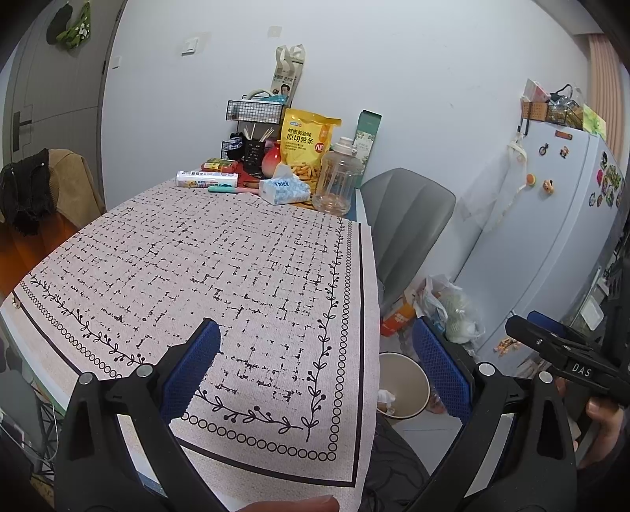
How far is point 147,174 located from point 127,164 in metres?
0.223

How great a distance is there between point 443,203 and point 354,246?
443mm

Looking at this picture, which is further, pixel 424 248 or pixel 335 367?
pixel 424 248

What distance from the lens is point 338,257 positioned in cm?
52.9

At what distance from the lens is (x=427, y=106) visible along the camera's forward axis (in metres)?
0.878

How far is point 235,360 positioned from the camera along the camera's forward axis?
26.9 cm

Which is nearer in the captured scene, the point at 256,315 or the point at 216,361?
the point at 216,361

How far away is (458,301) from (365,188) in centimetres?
69.5

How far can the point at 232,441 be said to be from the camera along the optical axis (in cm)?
18.2

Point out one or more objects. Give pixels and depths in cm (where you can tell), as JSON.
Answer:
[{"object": "trash bin", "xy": [405, 384], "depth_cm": 71.9}, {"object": "patterned tablecloth", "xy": [221, 267], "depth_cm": 40.8}, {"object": "fridge", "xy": [563, 236]}]

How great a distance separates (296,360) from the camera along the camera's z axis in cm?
29.3

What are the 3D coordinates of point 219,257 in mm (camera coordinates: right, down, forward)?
(-179, 9, 432)

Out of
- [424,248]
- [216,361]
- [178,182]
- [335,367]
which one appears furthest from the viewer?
[424,248]

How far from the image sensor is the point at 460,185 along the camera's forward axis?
3.385 feet

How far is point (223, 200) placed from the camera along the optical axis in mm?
637

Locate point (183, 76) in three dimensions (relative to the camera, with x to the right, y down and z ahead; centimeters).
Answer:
(-72.0, -96.8, 92.1)

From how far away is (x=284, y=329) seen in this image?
0.332 meters

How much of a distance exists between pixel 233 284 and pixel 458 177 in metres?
1.141
